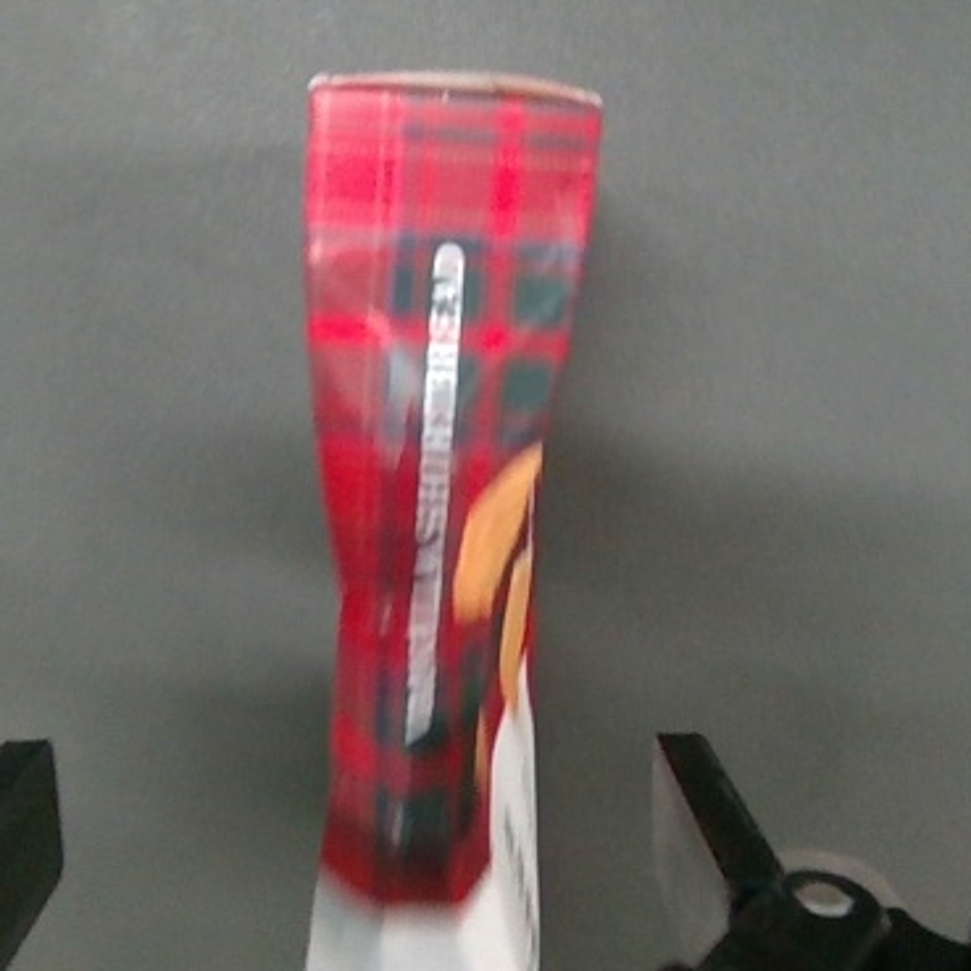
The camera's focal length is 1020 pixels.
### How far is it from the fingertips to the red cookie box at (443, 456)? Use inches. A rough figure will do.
Roughly 2 inches

